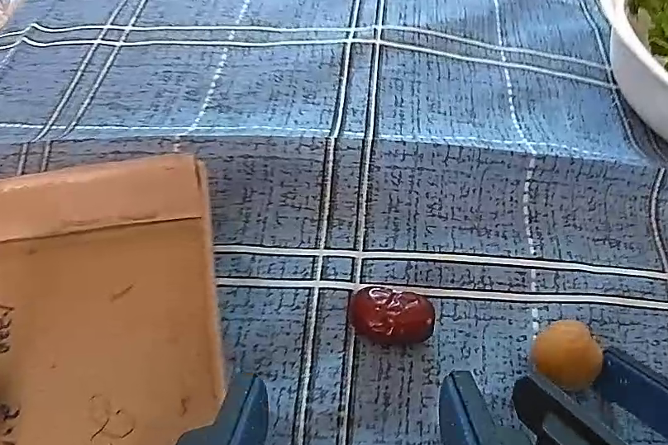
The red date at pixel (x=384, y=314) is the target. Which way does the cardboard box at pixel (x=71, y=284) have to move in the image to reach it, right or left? right
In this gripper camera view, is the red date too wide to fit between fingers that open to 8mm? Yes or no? yes
